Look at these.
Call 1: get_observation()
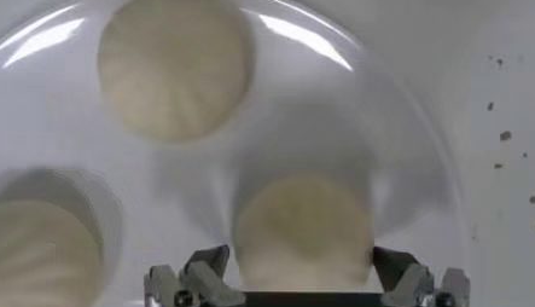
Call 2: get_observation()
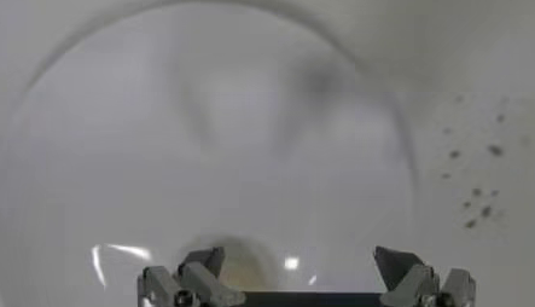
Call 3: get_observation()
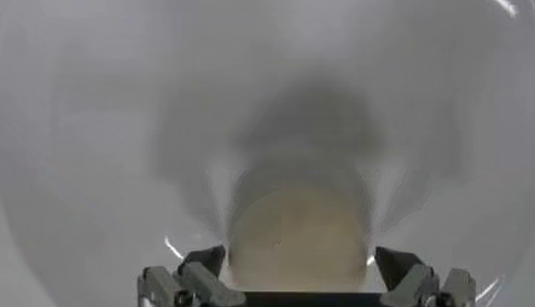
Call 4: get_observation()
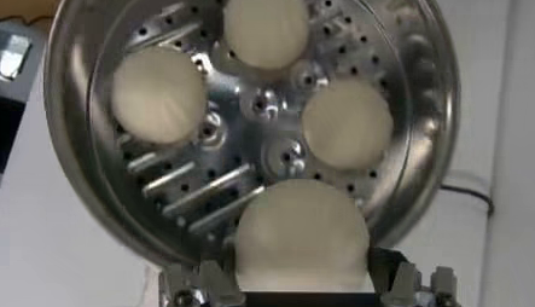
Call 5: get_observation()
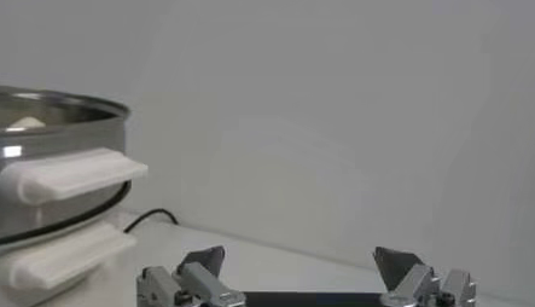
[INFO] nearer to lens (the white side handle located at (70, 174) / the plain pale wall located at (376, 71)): white side handle
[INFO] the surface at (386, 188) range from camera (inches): 21.5
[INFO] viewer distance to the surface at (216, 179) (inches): 25.0
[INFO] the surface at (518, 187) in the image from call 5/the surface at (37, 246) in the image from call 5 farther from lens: surface at (518, 187) in the image from call 5
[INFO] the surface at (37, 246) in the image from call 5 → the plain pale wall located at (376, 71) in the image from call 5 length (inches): 17.0
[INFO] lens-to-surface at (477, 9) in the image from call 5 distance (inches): 18.6
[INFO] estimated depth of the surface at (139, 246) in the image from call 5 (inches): 23.3
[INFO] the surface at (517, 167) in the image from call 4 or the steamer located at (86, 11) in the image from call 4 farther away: surface at (517, 167) in the image from call 4
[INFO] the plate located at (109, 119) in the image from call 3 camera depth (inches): 9.4
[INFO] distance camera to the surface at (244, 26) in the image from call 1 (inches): 9.2
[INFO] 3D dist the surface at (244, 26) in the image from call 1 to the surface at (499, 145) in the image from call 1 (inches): 7.2
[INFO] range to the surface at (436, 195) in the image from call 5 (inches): 20.7
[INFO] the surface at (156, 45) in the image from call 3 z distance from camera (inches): 9.4
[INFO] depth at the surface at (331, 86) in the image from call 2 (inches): 12.8
